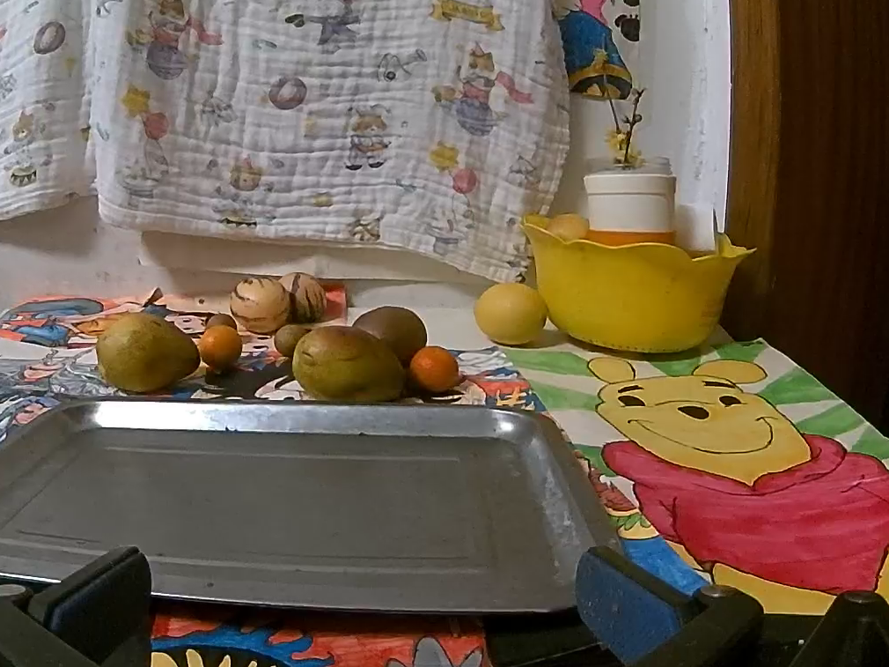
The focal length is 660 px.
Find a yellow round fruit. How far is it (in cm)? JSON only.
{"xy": [510, 313], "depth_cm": 54.8}
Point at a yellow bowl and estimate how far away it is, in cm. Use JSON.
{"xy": [636, 297], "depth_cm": 48.5}
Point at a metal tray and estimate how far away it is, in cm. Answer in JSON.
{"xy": [250, 503], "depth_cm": 30.5}
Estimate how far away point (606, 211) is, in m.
0.52
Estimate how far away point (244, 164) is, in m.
0.61
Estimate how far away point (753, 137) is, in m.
0.51
